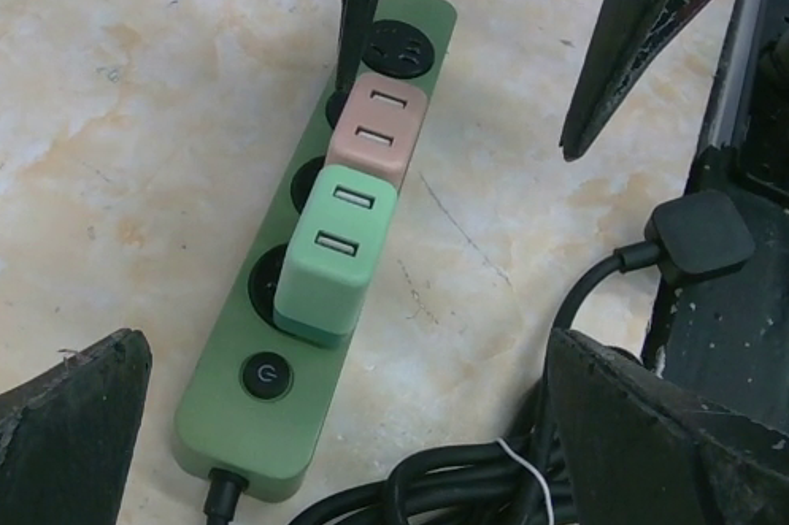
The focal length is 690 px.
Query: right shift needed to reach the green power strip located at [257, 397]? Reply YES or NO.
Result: NO
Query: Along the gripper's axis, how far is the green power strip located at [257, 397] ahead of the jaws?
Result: 2.6 cm
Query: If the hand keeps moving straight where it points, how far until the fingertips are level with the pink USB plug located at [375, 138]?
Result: 9.2 cm
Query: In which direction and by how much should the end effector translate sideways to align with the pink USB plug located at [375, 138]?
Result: right 0.9 cm
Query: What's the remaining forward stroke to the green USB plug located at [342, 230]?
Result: 5.4 cm
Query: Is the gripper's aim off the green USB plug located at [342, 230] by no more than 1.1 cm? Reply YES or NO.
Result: NO
